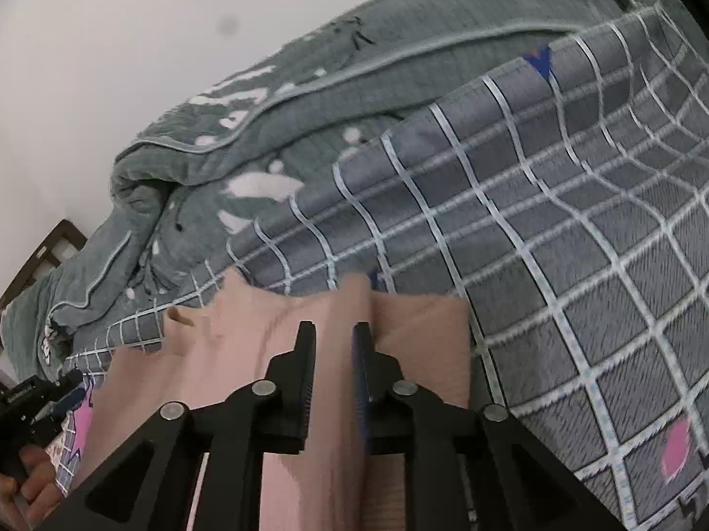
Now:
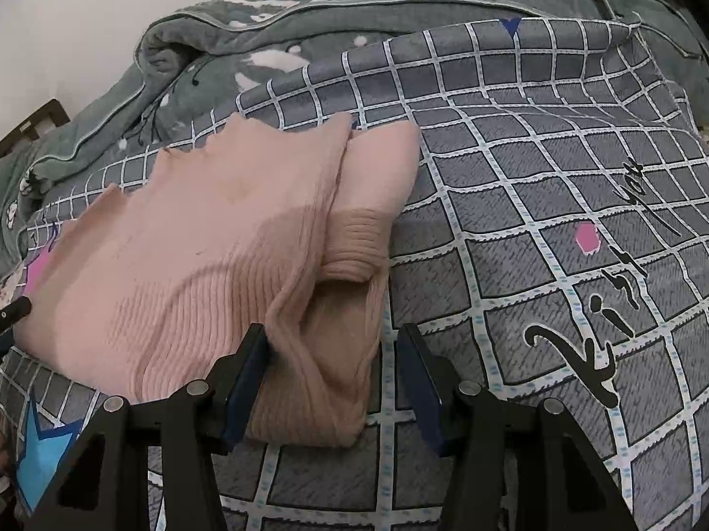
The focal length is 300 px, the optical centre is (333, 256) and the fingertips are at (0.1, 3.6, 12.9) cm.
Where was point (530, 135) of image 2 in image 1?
[612, 263]
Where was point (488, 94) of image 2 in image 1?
[533, 173]
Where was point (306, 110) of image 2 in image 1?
[311, 250]
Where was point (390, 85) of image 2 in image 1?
[407, 196]
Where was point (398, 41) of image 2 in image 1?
[403, 134]
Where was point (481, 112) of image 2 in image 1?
[537, 224]
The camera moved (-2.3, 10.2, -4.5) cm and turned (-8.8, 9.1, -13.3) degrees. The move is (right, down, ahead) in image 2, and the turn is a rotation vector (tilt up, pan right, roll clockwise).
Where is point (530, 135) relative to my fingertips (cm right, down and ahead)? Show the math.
Same point in image 1: (612, 263)
Lens distortion: too large to triangulate
Depth by eye ≈ 16.8 cm
Right of the camera ≈ 14.2 cm
Down from the camera ≈ -8.7 cm
From the fingertips = (right, down, depth) − fingertips = (14.2, -8.7, 16.8) − (0.1, 3.6, 12.9) = (14.1, -12.3, 3.9) cm
Between the fingers? no
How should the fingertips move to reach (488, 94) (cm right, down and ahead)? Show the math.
Same point in image 1: (533, 173)
Lens distortion: too large to triangulate
Depth by eye ≈ 22.8 cm
Right of the camera ≈ 14.9 cm
Down from the camera ≈ -15.6 cm
From the fingertips = (right, down, depth) − fingertips = (14.9, -15.6, 22.8) − (0.1, 3.6, 12.9) = (14.8, -19.2, 9.9) cm
Between the fingers? no
